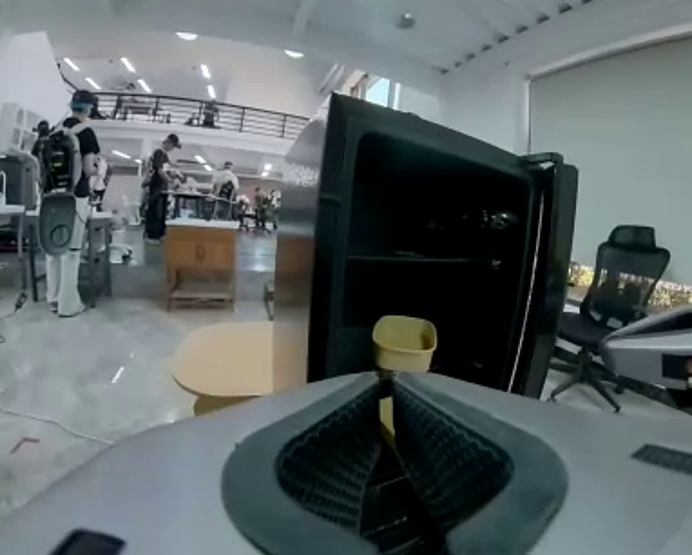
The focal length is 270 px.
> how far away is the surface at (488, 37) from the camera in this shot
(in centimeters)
approximately 172.0 cm
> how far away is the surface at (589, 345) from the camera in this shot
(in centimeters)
approximately 108.1 cm
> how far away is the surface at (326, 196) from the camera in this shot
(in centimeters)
approximately 25.9 cm
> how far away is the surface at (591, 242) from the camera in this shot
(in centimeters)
approximately 147.3 cm
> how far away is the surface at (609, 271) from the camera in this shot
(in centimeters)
approximately 122.1 cm
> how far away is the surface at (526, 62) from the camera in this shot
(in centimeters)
approximately 159.4 cm
